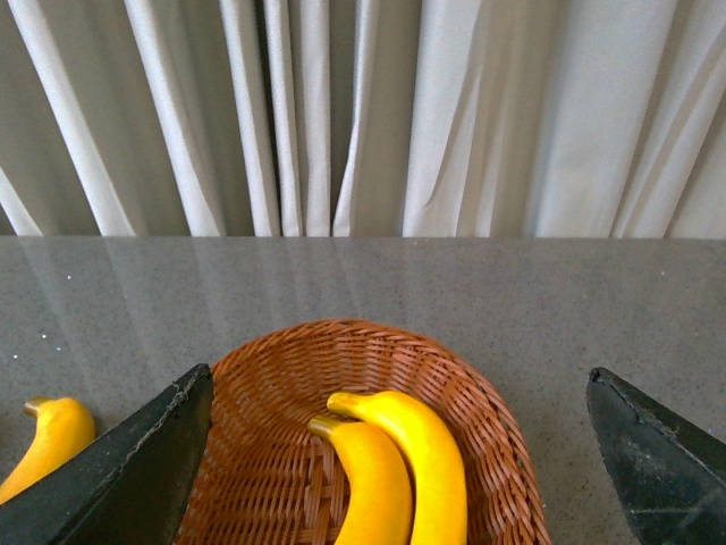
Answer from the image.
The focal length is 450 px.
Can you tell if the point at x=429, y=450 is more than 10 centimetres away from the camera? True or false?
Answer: True
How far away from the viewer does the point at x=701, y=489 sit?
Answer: Approximately 7.0 centimetres
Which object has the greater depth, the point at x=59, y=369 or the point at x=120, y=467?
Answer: The point at x=59, y=369
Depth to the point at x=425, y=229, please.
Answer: Approximately 62.8 centimetres
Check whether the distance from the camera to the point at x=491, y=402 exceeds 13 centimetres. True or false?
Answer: True
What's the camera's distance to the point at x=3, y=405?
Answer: Approximately 40.0 centimetres
